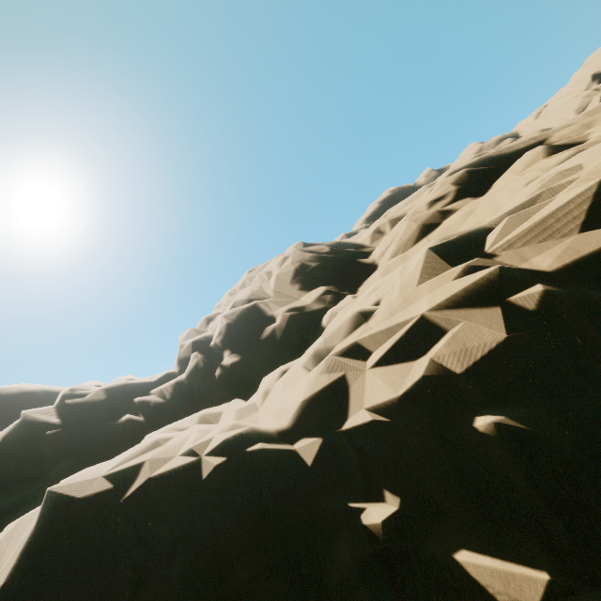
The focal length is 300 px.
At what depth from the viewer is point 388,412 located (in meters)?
4.09

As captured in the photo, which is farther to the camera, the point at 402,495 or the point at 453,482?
the point at 402,495

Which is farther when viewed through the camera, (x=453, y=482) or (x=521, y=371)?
(x=453, y=482)

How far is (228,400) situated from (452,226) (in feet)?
29.5

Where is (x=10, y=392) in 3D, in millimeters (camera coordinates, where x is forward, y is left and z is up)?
(28938, 27898, -8907)

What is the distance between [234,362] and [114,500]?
5996 mm

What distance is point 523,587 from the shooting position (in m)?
2.80

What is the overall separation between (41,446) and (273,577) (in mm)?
9942

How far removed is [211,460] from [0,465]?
9.67 metres

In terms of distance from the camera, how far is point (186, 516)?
417 cm

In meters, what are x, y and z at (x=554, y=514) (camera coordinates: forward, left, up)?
(2.93, -2.48, -2.08)

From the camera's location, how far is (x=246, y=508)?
13.9ft

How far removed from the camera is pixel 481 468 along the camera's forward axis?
130 inches

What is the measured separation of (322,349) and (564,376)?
3579 mm

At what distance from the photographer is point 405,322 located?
14.1 ft

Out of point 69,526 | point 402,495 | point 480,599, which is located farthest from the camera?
point 69,526

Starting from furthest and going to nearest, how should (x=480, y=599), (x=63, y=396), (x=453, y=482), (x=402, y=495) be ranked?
(x=63, y=396)
(x=402, y=495)
(x=453, y=482)
(x=480, y=599)

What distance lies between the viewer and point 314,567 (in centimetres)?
422

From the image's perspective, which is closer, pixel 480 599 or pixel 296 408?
pixel 480 599

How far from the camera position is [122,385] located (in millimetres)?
12734

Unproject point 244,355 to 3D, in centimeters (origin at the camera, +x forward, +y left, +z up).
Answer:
(1061, 197, -194)

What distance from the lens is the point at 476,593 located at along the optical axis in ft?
9.95

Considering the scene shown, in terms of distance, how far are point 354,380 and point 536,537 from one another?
8.41ft
